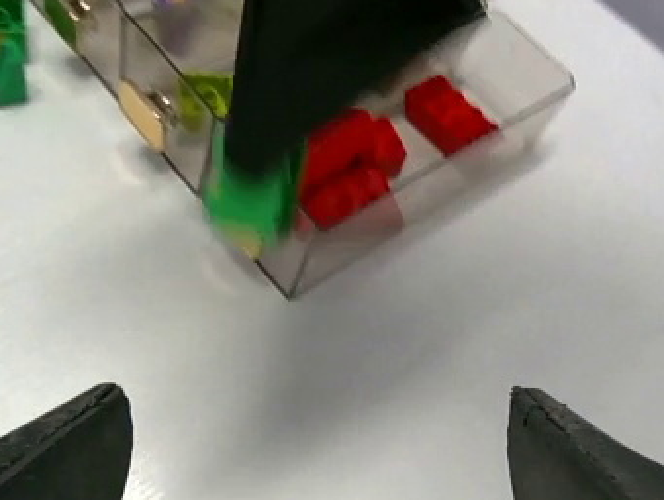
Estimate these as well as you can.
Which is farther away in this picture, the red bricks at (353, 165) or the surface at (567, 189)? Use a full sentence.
Seen from the camera, of the red bricks at (353, 165) and the surface at (567, 189) the further one is the surface at (567, 189).

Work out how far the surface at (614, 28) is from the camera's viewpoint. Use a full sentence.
Seen from the camera, the surface at (614, 28) lies at a depth of 64.7 centimetres.

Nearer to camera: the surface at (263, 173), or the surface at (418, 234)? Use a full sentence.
Of the surface at (263, 173) and the surface at (418, 234), the one in front from the camera's view is the surface at (263, 173).

